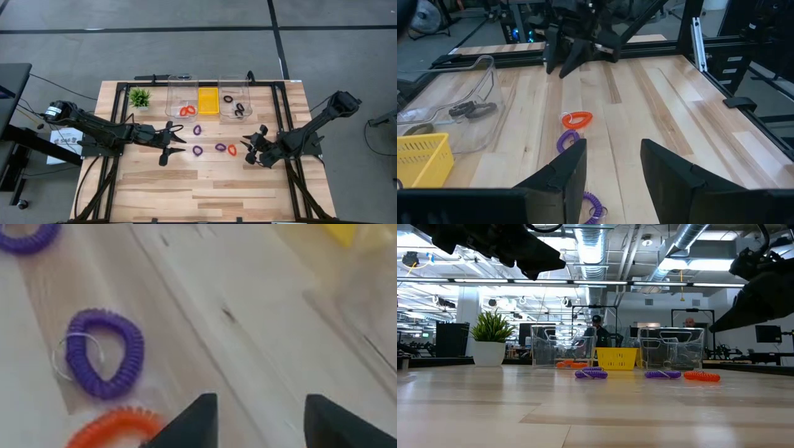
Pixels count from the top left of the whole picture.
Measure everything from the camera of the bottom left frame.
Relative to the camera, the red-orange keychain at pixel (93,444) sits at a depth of 0.182 m.
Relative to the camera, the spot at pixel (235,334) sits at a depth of 0.231 m.
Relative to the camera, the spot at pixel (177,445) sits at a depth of 0.075 m.
